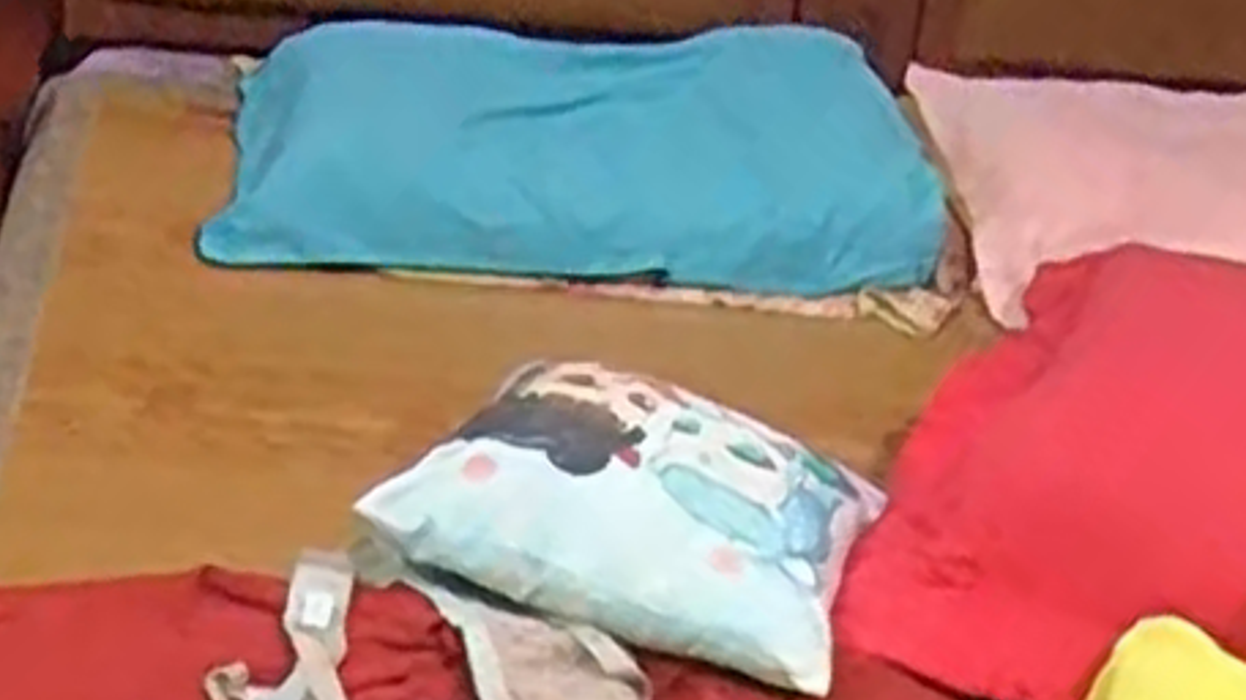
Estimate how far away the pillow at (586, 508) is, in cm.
106.0
